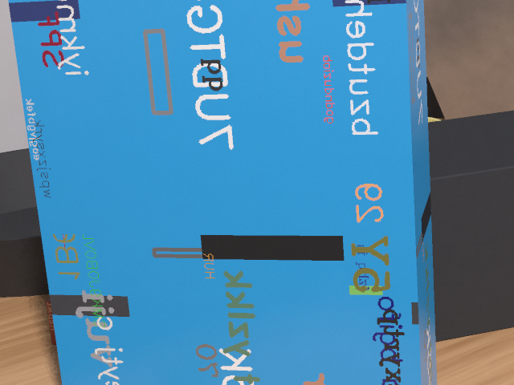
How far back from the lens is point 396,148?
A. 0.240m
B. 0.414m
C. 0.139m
B. 0.414m
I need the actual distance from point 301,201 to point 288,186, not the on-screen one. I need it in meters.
0.008m.
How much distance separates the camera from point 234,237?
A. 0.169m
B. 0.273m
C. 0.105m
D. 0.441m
D. 0.441m
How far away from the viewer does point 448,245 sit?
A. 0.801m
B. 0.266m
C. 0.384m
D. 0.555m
D. 0.555m
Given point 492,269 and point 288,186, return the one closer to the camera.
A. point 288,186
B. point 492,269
A. point 288,186
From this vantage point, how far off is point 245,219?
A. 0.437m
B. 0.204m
A. 0.437m
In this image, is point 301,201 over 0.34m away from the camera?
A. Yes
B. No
A. Yes
